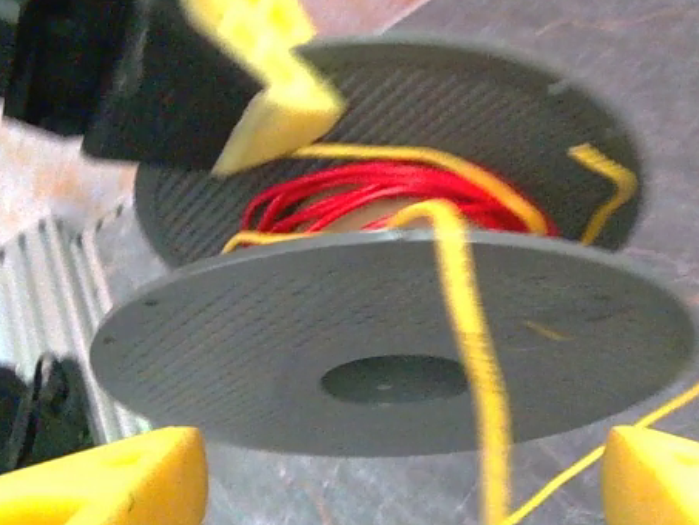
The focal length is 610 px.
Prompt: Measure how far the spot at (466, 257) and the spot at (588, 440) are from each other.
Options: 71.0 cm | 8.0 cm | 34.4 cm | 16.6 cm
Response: 34.4 cm

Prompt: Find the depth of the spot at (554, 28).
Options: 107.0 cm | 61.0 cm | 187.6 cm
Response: 61.0 cm

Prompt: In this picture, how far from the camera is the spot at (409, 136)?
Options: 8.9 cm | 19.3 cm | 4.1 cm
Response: 19.3 cm

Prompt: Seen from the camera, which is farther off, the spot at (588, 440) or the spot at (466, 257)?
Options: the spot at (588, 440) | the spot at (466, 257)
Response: the spot at (588, 440)

